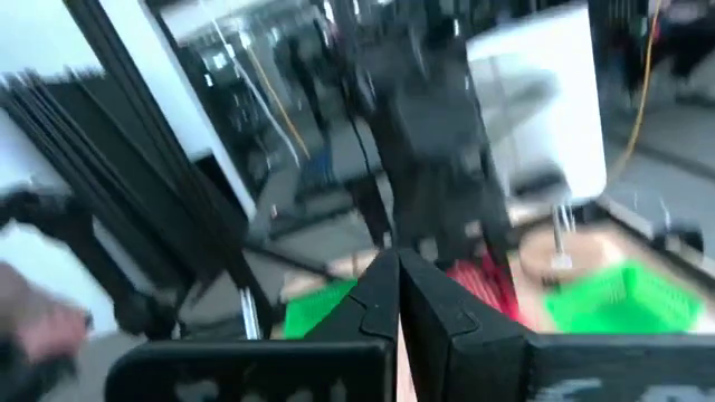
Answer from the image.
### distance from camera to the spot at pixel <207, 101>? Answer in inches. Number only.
135.1

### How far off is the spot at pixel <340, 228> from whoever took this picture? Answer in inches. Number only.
44.2

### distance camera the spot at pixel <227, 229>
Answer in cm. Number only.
67.2

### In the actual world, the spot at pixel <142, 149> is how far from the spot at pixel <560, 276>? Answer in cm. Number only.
291.8

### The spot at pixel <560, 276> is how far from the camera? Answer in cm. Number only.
58.9

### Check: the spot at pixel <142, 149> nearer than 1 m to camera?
Nope

